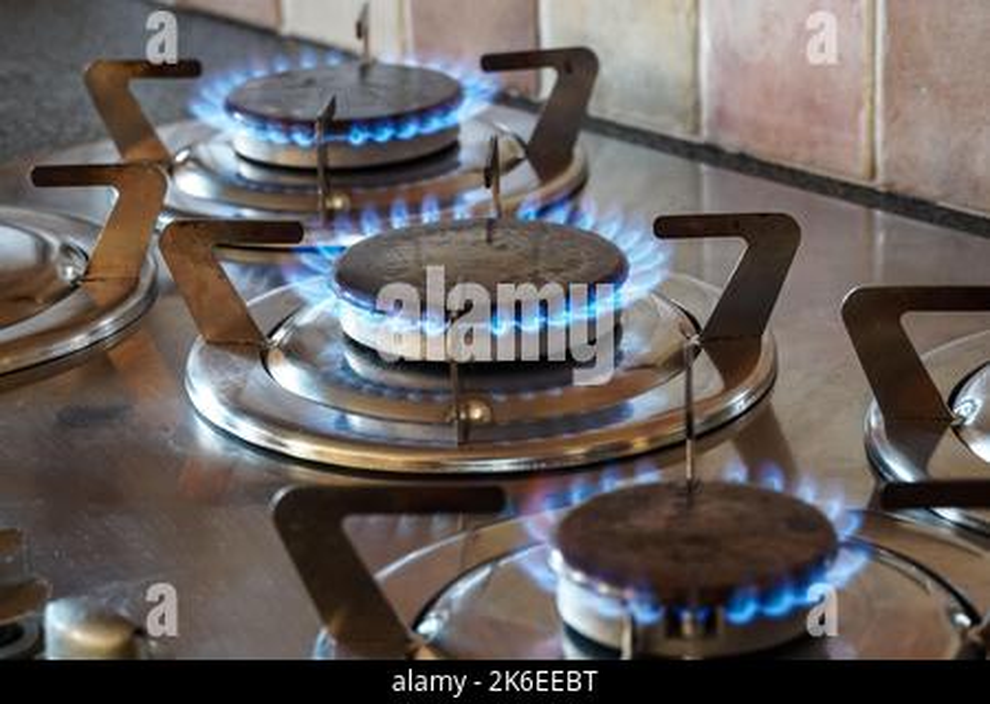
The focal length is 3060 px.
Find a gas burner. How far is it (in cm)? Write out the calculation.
Location: (469, 414)
Edges: (188, 375), (773, 353)
Size in the image = √((773 − 188)² + (375 − 353)²) = 585 px
True size ≈ 19.9 cm
Distance from the camera = focal length × true size / size in the image = 3060 × 19.9 / 585 = 104.1 cm
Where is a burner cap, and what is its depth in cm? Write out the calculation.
Location: (478, 258)
Edges: (337, 265), (621, 251)
Size in the image = √((621 − 337)² + (265 − 251)²) = 284 px
True size ≈ 10.0 cm
Distance from the camera = focal length × true size / size in the image = 3060 × 10.0 / 284 = 107.7 cm
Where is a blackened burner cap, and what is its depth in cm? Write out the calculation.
Location: (348, 93)
Edges: (227, 100), (458, 89)
Size in the image = √((458 − 227)² + (100 − 89)²) = 231 px
True size ≈ 9.7 cm
Distance from the camera = focal length × true size / size in the image = 3060 × 9.7 / 231 = 128.5 cm
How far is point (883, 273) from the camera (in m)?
1.164
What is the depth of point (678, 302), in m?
1.122
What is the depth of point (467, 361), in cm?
103.2
